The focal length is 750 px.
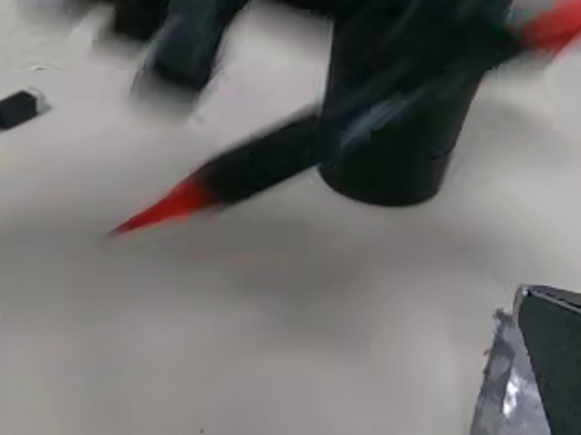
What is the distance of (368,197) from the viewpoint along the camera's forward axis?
1.118ft

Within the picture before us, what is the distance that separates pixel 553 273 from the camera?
31.5 cm

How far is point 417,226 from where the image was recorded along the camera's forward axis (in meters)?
0.33

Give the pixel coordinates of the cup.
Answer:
(409, 42)

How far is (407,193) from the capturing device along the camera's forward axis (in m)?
0.34

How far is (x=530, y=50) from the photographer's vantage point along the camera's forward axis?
20.6cm

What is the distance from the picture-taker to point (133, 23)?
199 mm

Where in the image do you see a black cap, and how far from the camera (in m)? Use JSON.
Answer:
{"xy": [16, 110], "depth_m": 0.368}

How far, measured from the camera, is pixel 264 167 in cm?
22.3

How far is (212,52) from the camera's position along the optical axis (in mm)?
176

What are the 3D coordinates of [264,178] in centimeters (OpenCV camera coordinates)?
(-0.8, -1.1, 22.6)
